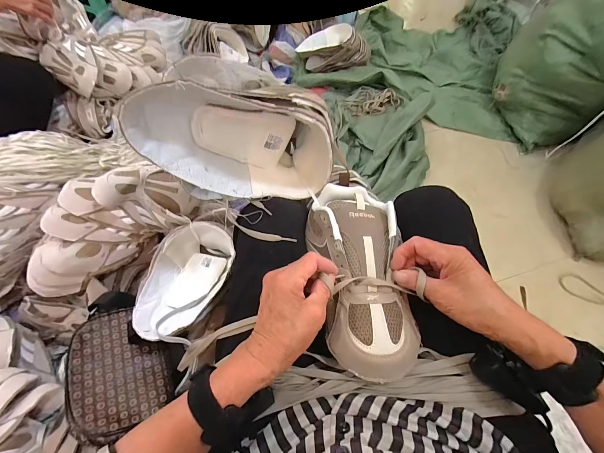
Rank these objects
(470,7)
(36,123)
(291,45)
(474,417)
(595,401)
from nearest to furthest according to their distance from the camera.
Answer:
(595,401) < (474,417) < (36,123) < (291,45) < (470,7)

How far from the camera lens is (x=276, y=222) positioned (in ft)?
1.234

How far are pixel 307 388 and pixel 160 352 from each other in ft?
1.250

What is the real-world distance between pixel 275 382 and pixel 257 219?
0.199 m

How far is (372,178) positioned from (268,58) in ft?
2.801

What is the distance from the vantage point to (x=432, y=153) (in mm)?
1134

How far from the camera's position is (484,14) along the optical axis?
57.04 inches

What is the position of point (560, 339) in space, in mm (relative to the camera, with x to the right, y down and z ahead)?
(225, 99, 241)

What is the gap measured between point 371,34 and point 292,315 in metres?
1.529

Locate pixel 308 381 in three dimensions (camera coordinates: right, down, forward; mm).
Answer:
(8, 173, 309)

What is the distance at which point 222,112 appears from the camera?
1.098 ft

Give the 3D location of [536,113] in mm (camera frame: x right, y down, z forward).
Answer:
(861, -413, 1015)

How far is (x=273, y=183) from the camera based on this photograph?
400mm

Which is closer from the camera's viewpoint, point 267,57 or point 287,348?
point 287,348

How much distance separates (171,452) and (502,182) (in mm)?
1249

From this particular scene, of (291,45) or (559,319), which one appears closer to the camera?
(559,319)

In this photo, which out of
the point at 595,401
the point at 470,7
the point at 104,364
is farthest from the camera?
the point at 470,7

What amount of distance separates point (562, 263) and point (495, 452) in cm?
85.8

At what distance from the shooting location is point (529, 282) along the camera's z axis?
817mm

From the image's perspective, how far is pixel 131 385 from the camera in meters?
0.500

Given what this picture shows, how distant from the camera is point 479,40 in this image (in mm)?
1389

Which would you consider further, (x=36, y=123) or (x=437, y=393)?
(x=36, y=123)

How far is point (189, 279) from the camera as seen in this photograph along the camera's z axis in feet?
1.868
